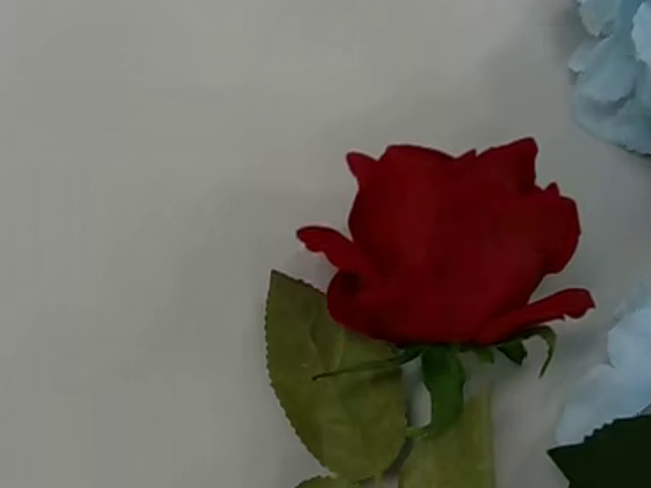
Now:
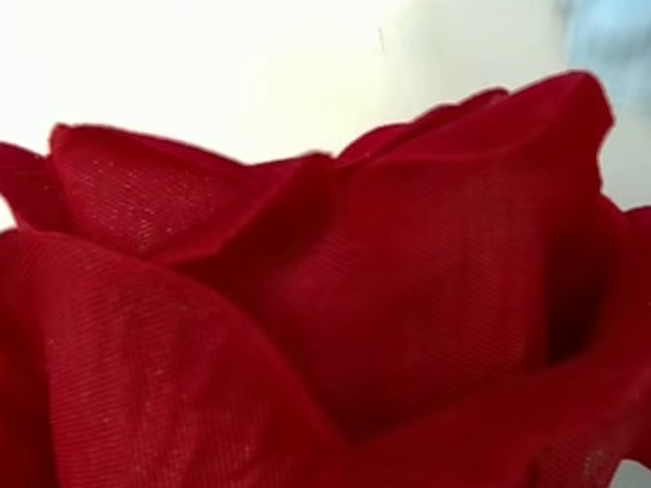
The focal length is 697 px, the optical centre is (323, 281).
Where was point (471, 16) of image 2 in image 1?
[520, 77]
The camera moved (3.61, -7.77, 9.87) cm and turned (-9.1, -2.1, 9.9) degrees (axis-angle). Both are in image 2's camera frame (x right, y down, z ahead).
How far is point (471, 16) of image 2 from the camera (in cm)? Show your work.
In image 1: (520, 77)
Lens distortion: small
Corrected for the turn = (520, 77) rotated by (9.1, 2.1, -9.9) degrees = (511, -89)
Parallax in y = -89 - 16 = -105 px
Pixels from centre = -89 - 281 = -370 px
Depth = (focal length * move down - pixels from centre * move ahead) / parallax = (697 * (-7.77) - (-370) * 9.87) / (-105) = (-5415.69 - (-3651.9)) / (-105) = -1763.79 / (-105) = 16.8 cm
